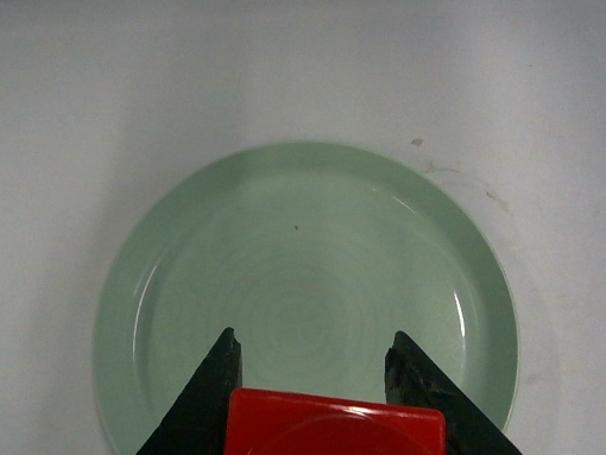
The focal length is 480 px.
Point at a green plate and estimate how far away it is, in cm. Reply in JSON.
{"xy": [309, 251], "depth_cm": 24.2}
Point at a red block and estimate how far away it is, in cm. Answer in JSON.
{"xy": [333, 454], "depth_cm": 6.3}
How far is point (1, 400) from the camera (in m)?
0.229
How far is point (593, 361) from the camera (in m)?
0.205
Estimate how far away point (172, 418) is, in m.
0.072
